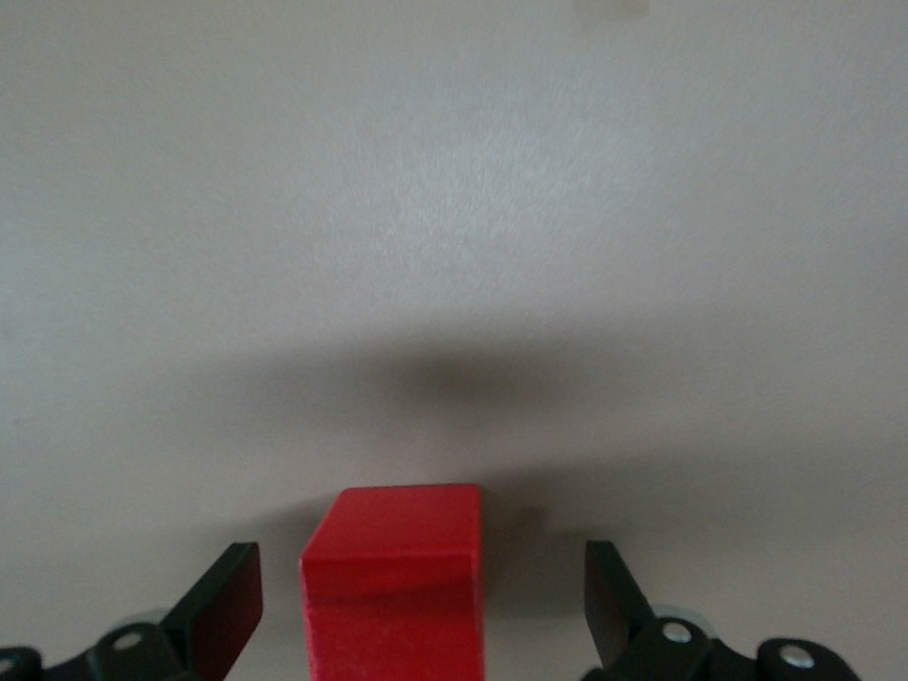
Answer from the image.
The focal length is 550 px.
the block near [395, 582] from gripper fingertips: 2.0 centimetres
